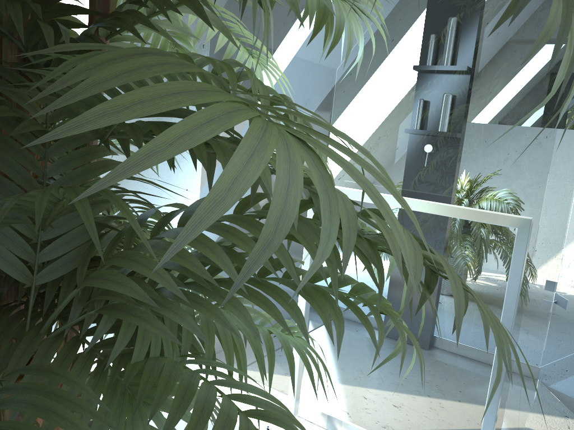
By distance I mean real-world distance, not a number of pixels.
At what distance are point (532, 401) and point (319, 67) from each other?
5.33ft

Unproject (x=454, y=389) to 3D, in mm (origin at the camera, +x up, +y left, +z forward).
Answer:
(-520, -497, 1475)

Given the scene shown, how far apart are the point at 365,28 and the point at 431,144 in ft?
1.38

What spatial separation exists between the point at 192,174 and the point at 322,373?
913 mm

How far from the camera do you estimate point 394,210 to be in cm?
153

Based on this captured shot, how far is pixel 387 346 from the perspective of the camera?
1.58 m

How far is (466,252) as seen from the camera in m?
1.42

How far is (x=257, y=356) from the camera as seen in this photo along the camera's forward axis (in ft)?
1.68

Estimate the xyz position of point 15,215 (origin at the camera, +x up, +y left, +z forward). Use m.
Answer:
(0.00, 0.23, 0.42)

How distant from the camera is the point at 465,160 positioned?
4.59 feet

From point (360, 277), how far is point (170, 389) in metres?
1.27

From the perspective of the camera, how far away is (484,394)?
4.68 feet

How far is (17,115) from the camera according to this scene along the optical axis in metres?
0.41

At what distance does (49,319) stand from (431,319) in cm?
125

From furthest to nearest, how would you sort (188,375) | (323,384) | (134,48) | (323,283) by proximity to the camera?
(323,283) > (323,384) > (188,375) > (134,48)

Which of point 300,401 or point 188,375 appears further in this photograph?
point 300,401

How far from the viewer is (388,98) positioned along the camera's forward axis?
59.4 inches

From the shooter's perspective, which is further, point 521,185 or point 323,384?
point 521,185

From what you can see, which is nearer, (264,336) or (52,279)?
(52,279)

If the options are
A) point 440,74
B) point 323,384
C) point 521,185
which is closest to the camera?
point 323,384

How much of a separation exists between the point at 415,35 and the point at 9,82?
1.23 metres

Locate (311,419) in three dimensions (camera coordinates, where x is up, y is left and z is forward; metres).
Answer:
(-0.73, -0.09, 1.77)

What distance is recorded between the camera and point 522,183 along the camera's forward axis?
132 centimetres
